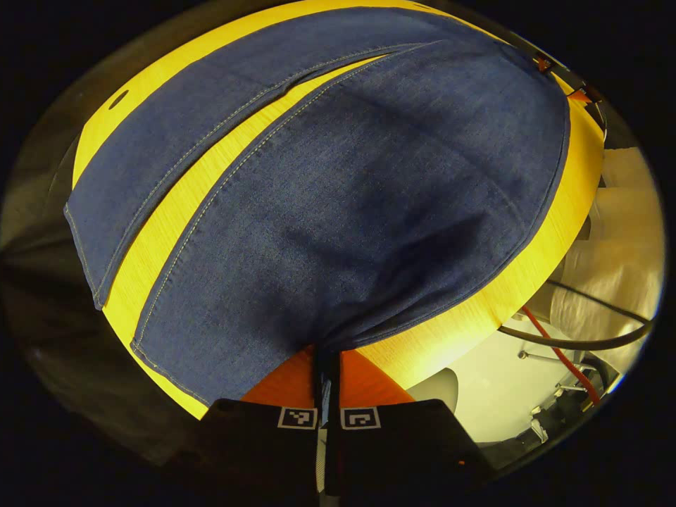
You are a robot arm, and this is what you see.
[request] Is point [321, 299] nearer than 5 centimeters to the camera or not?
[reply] no
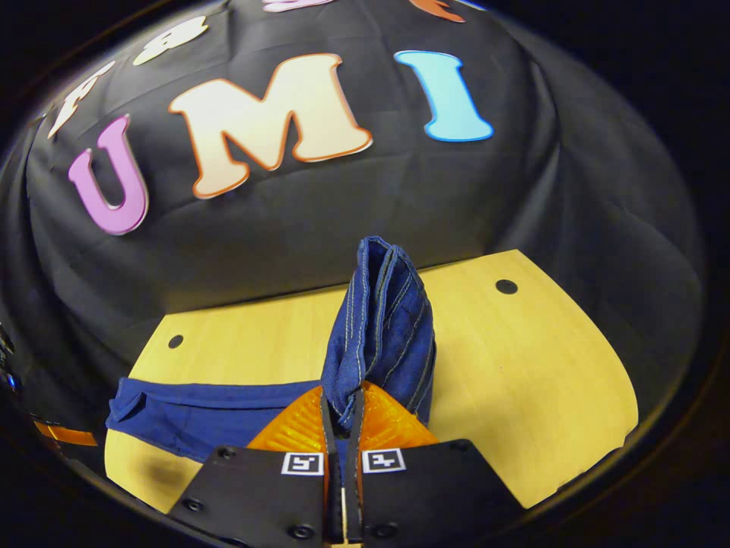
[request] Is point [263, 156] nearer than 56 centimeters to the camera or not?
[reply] yes
